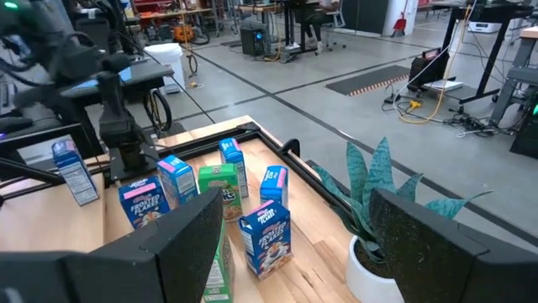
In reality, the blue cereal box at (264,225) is 0.08 meters wide.
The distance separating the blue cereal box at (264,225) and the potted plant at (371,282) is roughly 0.17 meters.
